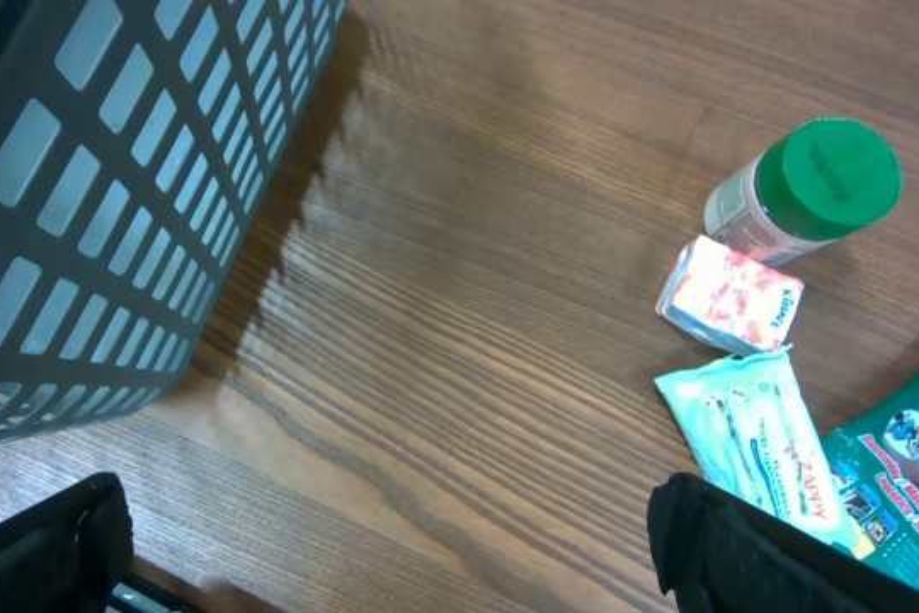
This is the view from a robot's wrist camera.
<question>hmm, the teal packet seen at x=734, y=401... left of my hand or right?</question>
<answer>right</answer>
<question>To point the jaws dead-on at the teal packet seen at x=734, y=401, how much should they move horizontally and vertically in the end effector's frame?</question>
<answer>right by 0.202 m and down by 0.122 m</answer>
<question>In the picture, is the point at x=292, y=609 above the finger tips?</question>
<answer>no</answer>
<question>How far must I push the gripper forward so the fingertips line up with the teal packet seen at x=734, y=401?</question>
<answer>0.200 m</answer>
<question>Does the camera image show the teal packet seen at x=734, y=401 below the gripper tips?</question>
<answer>no</answer>
